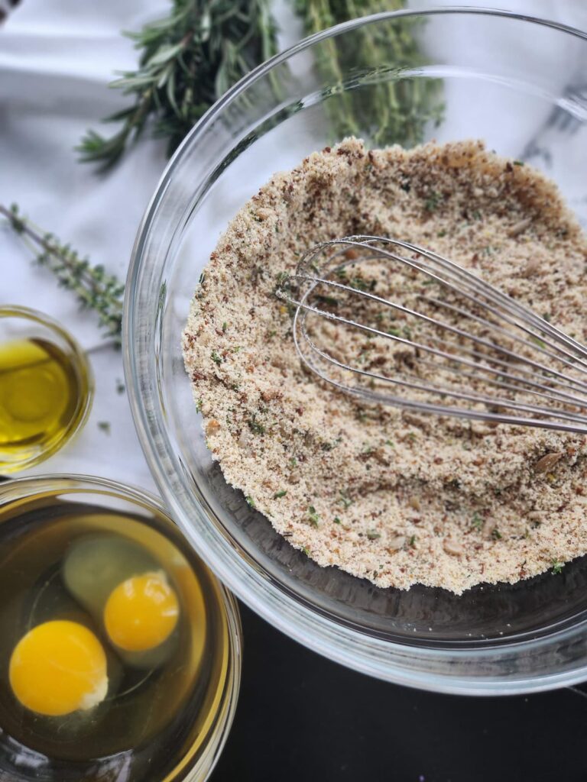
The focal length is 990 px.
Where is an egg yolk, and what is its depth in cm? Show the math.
Location: (59, 669)
Edge pixels: (8, 673), (105, 664)
Size in pixels = √((105 − 8)² + (673 − 664)²) = 97 px
True size ≈ 3.7 cm
Depth = focal length × true size ÷ size in pixels = 990 × 3.7 ÷ 97 = 37.8 cm
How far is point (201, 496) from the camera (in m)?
0.346
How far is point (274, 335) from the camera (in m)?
0.357
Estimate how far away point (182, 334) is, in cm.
34.6
